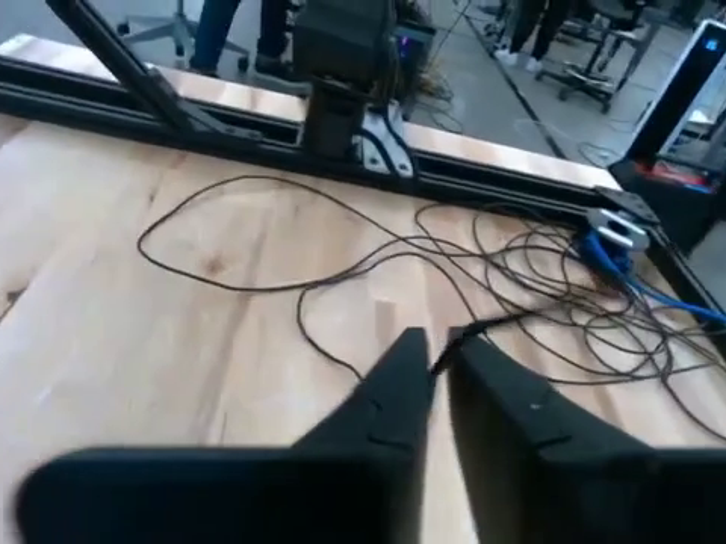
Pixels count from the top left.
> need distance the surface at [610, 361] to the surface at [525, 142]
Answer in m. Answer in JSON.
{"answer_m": 2.839}
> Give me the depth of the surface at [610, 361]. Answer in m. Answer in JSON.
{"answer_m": 0.372}
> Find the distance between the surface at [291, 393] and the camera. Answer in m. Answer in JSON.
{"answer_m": 0.291}
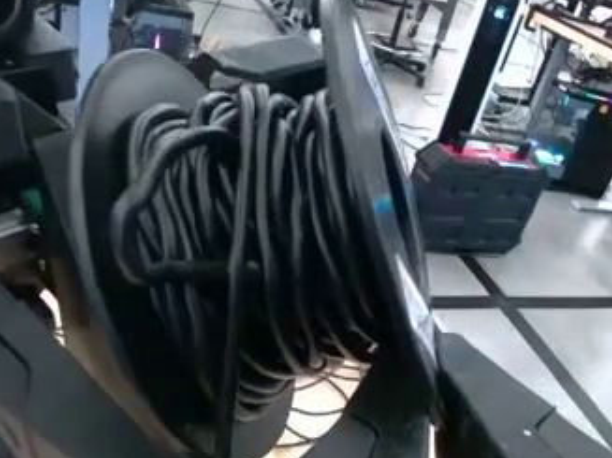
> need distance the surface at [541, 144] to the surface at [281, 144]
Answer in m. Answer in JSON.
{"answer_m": 3.477}
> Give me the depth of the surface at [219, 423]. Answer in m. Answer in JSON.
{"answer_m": 0.106}
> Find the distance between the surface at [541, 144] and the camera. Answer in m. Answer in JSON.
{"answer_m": 3.287}
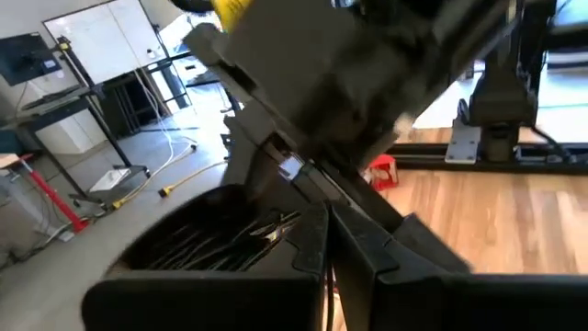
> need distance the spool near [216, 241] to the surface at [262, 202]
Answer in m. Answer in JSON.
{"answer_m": 0.029}
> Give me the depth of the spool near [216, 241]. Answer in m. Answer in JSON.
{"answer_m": 0.136}
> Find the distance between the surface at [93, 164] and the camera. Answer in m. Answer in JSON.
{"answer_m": 3.537}
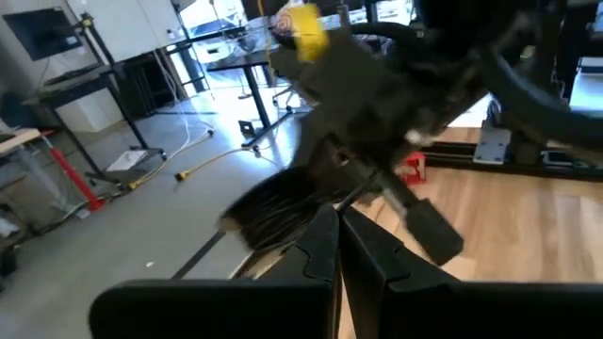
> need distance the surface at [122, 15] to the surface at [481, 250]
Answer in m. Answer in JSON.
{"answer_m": 4.369}
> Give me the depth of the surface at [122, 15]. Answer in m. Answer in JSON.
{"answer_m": 3.532}
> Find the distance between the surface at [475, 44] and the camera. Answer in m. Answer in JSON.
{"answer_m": 0.158}
